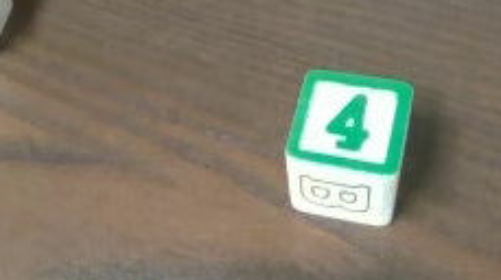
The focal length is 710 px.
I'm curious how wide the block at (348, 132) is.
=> 29 mm
